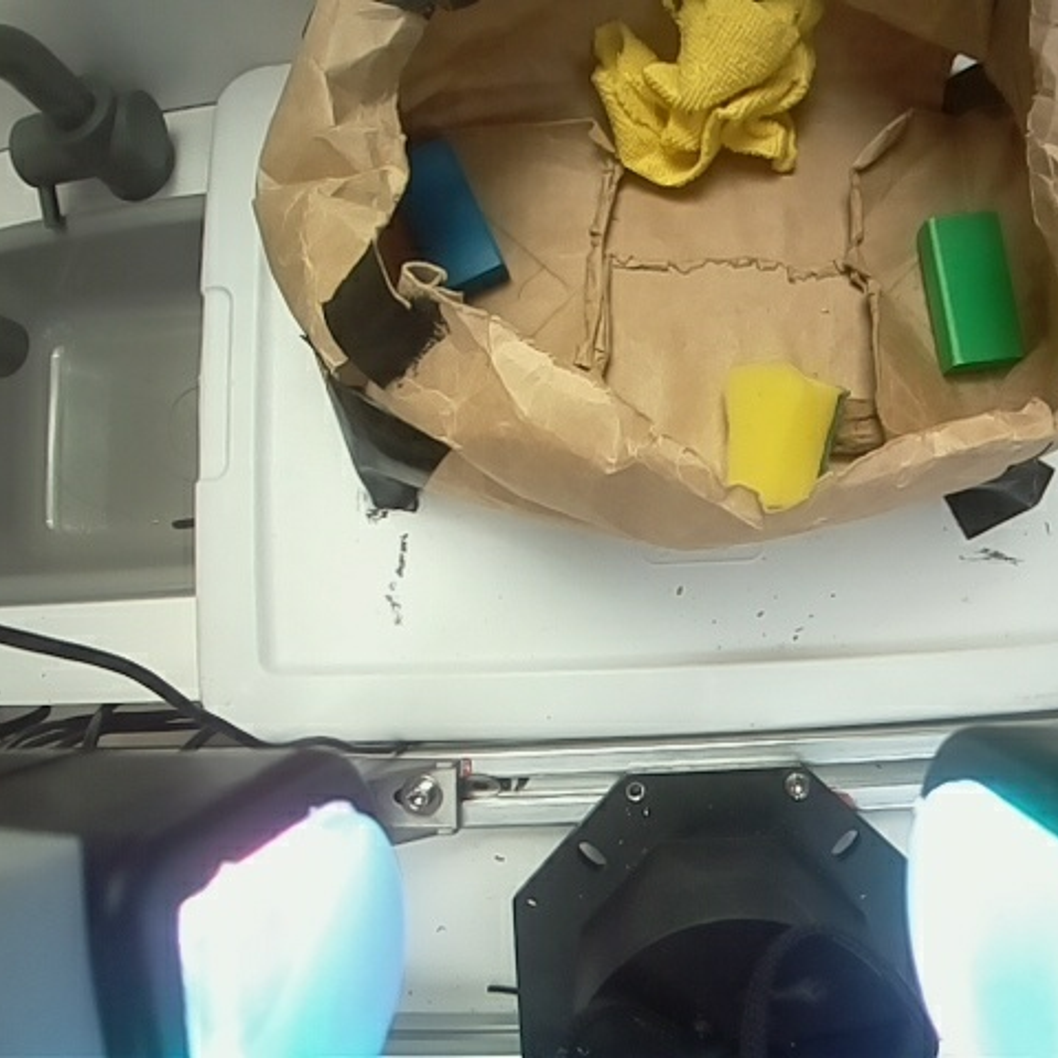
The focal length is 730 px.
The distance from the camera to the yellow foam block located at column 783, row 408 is 261mm.
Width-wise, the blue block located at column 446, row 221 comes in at 29mm.
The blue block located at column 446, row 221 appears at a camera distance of 291mm.
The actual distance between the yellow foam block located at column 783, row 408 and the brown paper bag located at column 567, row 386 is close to 113mm.
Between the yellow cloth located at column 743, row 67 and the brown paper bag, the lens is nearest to the brown paper bag.
